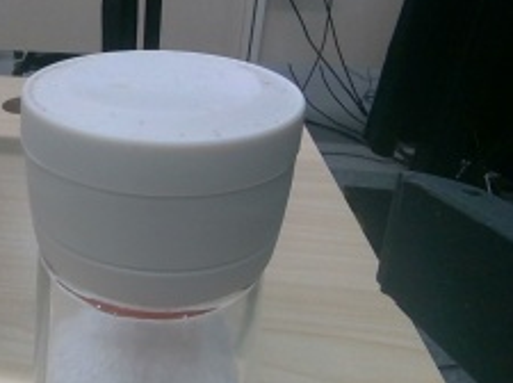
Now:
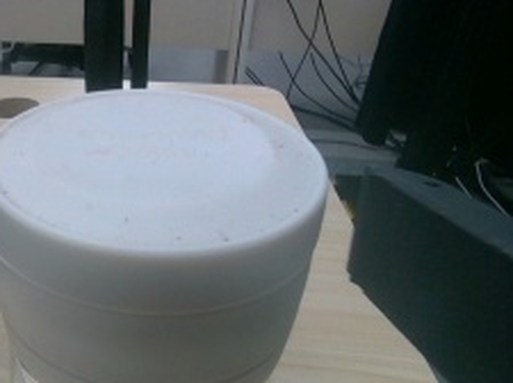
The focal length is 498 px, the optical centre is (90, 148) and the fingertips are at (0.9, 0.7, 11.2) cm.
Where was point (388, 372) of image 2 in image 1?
[380, 339]
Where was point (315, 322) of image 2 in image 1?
[314, 296]
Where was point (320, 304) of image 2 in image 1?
[319, 281]
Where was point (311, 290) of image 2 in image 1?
[313, 267]
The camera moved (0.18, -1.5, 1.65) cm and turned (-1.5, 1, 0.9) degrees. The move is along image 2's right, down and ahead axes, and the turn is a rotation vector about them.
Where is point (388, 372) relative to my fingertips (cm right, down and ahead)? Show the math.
Same point in image 1: (380, 339)
Lens distortion: small
Without the rotation = (380, 339) rotated by (1.5, -1, -0.9) degrees = (369, 318)
Shift in y = 318 − 372 = -54 px
Pixels from centre = 318 − 148 = 170 px
Depth = (focal length × move down − pixels from centre × move ahead) ÷ shift = (498 × (-1.5) − 170 × 1.65) ÷ (-54) = (-747 − 280.5) ÷ (-54) = -1027.5 ÷ (-54) = 19.0 cm
Right of the camera ≈ 11.5 cm
Down from the camera ≈ 8.7 cm
Offset = (right, down, depth) − fingertips = (11.5, 8.7, 19.0) − (0.9, 0.7, 11.2) = (10.6, 8.0, 7.8) cm
If I closed now, would that point be between the fingertips? no
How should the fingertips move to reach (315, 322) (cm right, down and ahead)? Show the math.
Same point in image 1: (314, 296)
Lens distortion: small
Without the rotation = (314, 296) rotated by (1.5, -1, -0.9) degrees = (304, 277)
Shift in y = 277 − 322 = -45 px
Pixels from centre = 277 − 148 = 129 px
Depth = (focal length × move down − pixels from centre × move ahead) ÷ shift = (498 × (-1.5) − 129 × 1.65) ÷ (-45) = (-747 − 212.85) ÷ (-45) = -959.85 ÷ (-45) = 21.3 cm
Right of the camera = (x − centre x) × depth ÷ focal length = (315 − 90) × 21.3 ÷ 498 = 9.6 cm
Down from the camera = (y − centre y) × depth ÷ focal length = (322 − 148) × 21.3 ÷ 498 = 7.4 cm
Offset = (right, down, depth) − fingertips = (9.6, 7.4, 21.3) − (0.9, 0.7, 11.2) = (8.7, 6.7, 10.1) cm
If I closed now, would that point be between the fingertips? no
